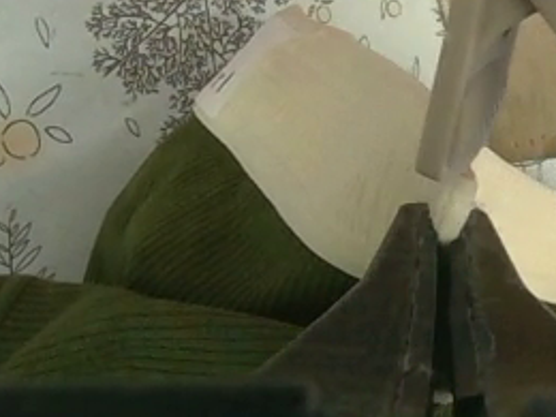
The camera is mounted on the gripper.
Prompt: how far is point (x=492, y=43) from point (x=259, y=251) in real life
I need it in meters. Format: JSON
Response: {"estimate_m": 0.088}

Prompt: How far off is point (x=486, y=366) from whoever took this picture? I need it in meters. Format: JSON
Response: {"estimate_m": 0.082}

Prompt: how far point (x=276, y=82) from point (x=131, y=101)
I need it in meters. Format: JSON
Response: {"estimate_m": 0.077}

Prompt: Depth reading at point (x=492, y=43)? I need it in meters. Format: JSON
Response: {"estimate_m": 0.104}

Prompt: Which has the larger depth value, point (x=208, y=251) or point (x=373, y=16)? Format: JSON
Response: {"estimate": "point (x=373, y=16)"}

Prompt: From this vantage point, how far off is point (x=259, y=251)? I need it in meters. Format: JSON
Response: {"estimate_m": 0.184}

